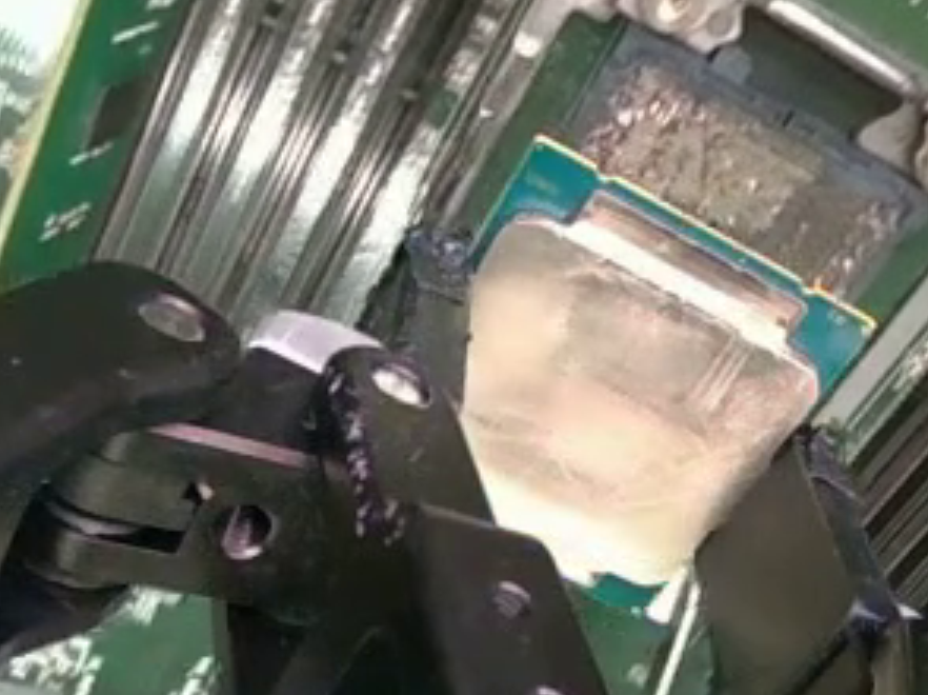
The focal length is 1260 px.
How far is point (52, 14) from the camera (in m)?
0.17
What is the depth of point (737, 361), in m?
0.14
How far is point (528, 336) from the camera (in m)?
0.14
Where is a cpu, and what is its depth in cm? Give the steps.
Location: (632, 355)
Edges: (467, 297), (757, 471)
Apparent size = √((757 − 467)² + (471 − 297)²) = 338 px
Real size ≈ 4.1 cm
Distance from the camera = focal length × real size / apparent size = 1260 × 4.1 / 338 = 15.3 cm
